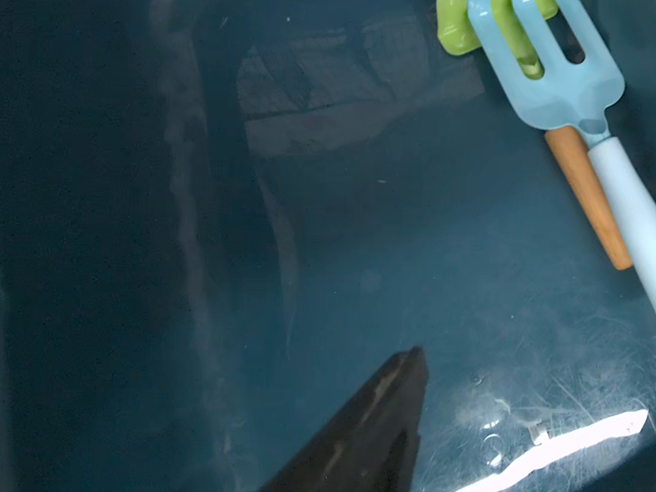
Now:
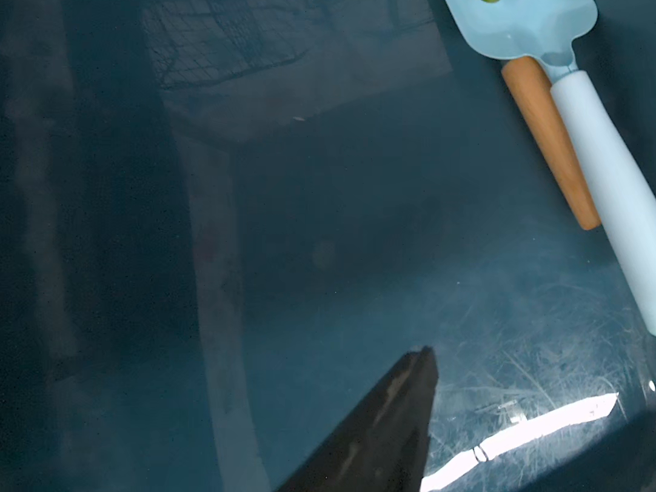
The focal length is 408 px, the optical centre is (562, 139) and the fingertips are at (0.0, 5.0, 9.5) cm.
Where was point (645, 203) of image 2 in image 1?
out of view
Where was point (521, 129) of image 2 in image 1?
[562, 185]
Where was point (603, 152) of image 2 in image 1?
[633, 205]
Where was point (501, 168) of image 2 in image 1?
[545, 217]
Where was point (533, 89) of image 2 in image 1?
[572, 152]
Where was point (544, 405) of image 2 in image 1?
[586, 422]
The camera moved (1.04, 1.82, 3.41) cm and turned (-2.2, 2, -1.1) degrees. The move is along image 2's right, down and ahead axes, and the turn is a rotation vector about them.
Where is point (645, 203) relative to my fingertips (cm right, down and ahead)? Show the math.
In image 1: out of view, so can't triangulate
Estimated depth ≈ 16.0 cm
Right of the camera = (x - centre x) * depth / focal length = (645 - 562) * 16.0 / 408 = 3.3 cm
Down from the camera = (y - centre y) * depth / focal length = (203 - 139) * 16.0 / 408 = 2.5 cm
Offset = (right, down, depth) - fingertips = (3.3, 2.5, 16.0) - (0.0, 5.0, 9.5) = (3.3, -2.5, 6.5) cm
Between the fingers? no
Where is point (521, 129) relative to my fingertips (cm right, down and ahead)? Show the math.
In image 1: (562, 185)
Lens distortion: small, but non-square pixels can throw off triangulation
Estimated depth ≈ 19.7 cm
Right of the camera = (x - centre x) * depth / focal length = (521 - 562) * 19.7 / 408 = -2.0 cm
Down from the camera = (y - centre y) * depth / focal length = (129 - 139) * 19.7 / 408 = -0.5 cm
Offset = (right, down, depth) - fingertips = (-2.0, -0.5, 19.7) - (0.0, 5.0, 9.5) = (-2.0, -5.5, 10.2) cm
Between the fingers? no
